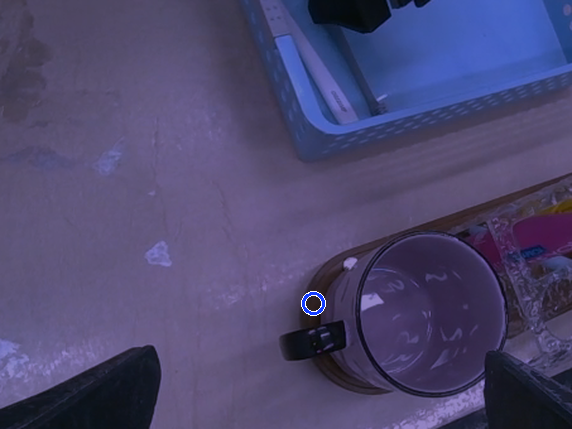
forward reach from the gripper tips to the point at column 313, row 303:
144 mm
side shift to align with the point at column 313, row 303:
15 mm left
